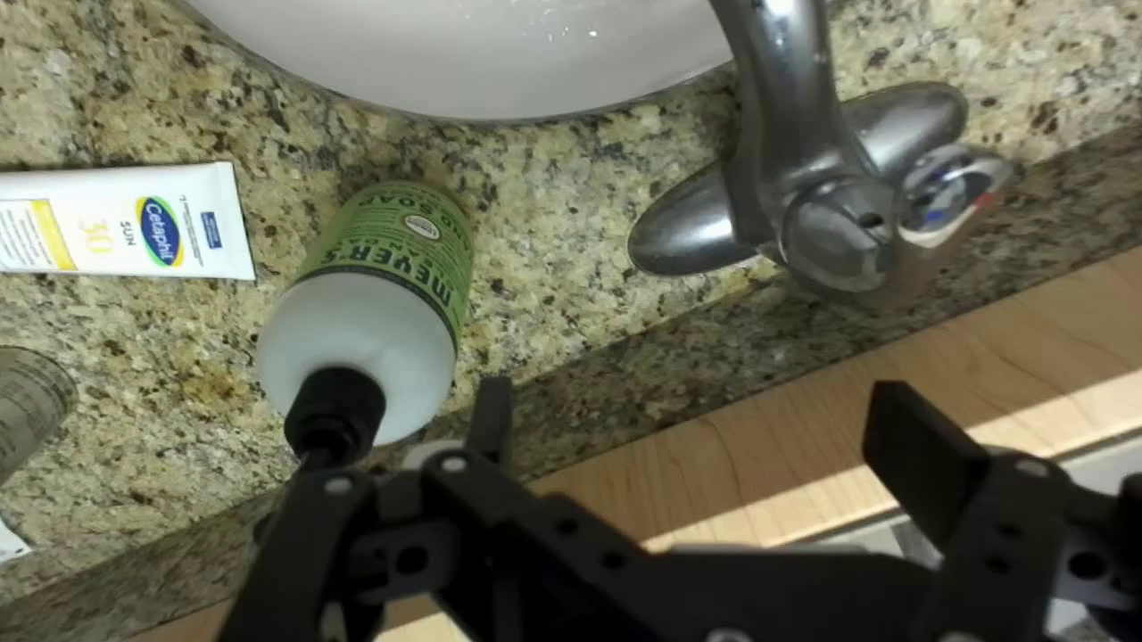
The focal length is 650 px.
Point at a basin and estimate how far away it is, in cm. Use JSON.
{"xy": [500, 62], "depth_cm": 28.4}
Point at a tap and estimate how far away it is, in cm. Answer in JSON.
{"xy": [807, 165], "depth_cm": 23.4}
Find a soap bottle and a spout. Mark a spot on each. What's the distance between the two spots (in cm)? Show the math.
Soap bottle: at (379, 285), depth ≈ 20.8 cm
Spout: at (779, 81), depth ≈ 21.6 cm
Offset in the image plane ≈ 14.6 cm
Depth offset = 21.6 - 20.8 = 0.8 cm
Straight-line distance = √(offset in the image plane² + depth offset²) = √(14.6² + 0.8²) = 14.6 cm
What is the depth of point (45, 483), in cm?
38.7
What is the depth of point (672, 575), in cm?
8.2
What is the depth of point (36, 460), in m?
0.38
